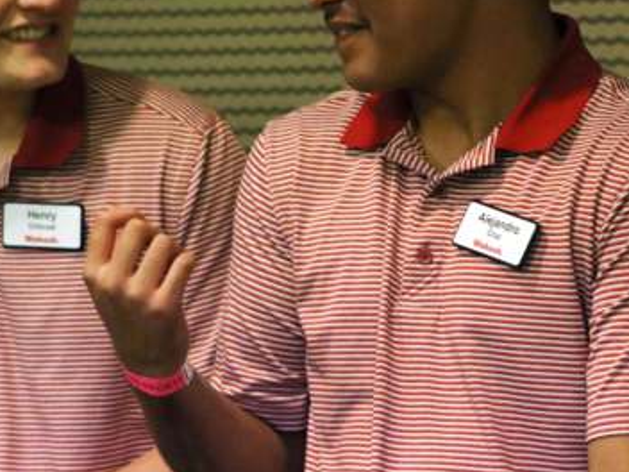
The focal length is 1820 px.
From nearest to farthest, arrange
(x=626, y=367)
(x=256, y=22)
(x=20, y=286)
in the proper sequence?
(x=626, y=367), (x=20, y=286), (x=256, y=22)

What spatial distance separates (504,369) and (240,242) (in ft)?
1.53

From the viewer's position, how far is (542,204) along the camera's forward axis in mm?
2238

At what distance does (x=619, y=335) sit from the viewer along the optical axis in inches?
84.8

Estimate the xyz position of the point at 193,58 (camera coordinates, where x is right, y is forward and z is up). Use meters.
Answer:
(-0.23, 3.54, 0.35)

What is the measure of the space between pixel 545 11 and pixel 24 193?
2.80 ft

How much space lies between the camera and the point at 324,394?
2.39 metres

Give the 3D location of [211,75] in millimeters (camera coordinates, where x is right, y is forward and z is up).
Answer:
(-199, 3527, 311)

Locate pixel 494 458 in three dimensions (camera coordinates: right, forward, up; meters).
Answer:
(0.22, 2.26, -0.27)

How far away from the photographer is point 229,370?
8.29ft

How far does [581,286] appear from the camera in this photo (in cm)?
222

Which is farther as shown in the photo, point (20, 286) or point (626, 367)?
point (20, 286)

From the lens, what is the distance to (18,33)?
2684mm

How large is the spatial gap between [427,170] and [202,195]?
0.49 metres

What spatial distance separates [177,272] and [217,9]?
1.40 meters

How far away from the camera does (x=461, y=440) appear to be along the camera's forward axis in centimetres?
227

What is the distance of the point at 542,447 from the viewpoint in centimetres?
224

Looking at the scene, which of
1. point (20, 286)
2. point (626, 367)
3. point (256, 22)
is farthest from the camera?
point (256, 22)

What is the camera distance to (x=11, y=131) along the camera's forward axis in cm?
280

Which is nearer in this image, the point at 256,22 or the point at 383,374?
the point at 383,374

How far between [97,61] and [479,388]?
5.21ft

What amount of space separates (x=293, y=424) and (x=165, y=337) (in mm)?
337
